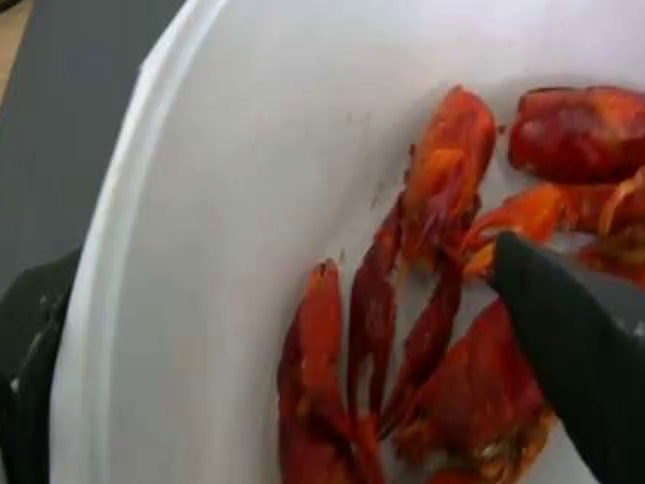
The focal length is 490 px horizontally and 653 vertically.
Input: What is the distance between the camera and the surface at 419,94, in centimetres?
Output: Around 18.0 cm
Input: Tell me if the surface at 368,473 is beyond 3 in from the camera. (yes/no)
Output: Yes
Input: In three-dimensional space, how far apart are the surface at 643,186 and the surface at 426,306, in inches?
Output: Around 3.1 in
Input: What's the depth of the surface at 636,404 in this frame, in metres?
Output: Around 0.091 m
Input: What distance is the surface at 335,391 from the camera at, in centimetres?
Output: Around 15.3 cm
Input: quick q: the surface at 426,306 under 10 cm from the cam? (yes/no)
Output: No
